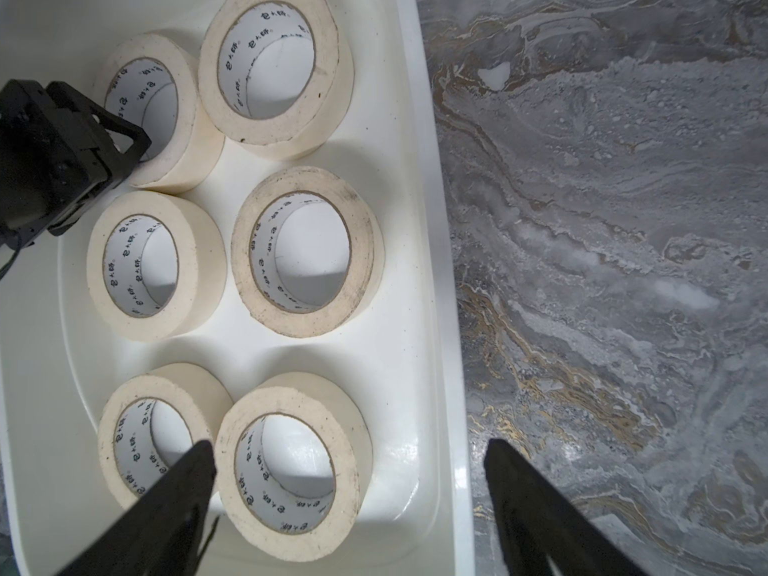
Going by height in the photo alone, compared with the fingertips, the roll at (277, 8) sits higher.
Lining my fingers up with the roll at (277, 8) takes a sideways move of 6.0 cm to the left.
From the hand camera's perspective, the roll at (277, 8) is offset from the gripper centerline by 13.9 cm up.
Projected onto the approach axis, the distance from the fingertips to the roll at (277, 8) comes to 24.6 cm.
